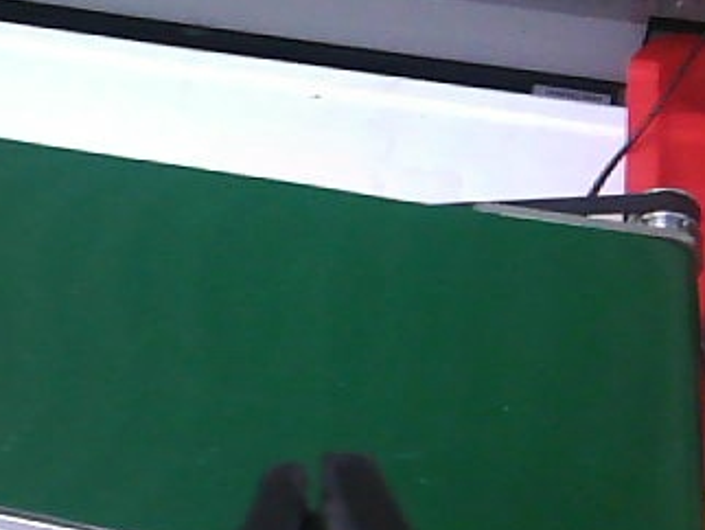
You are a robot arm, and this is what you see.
Query: Tell me the distance from the viewpoint to the spot at column 147, row 469. In centimeters, please.
Result: Approximately 30.7 centimeters.
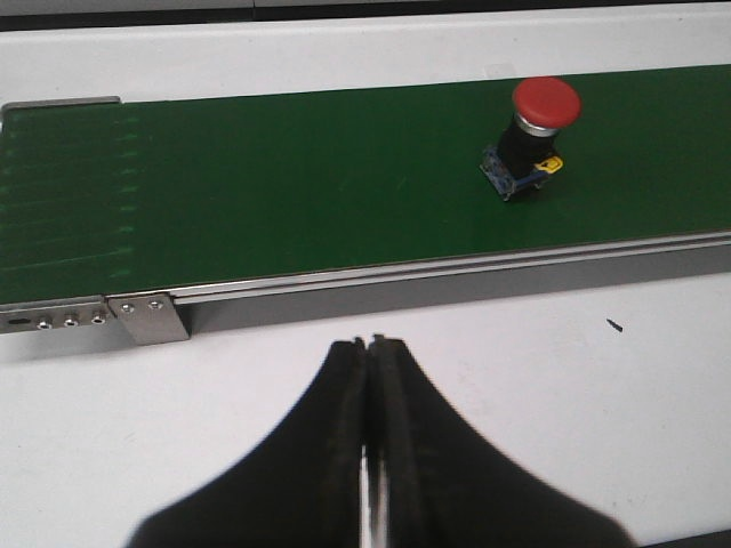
Query: Tell me the distance from the viewpoint to the spot at column 679, row 209. In centimeters, please.
Result: Approximately 37.4 centimeters.
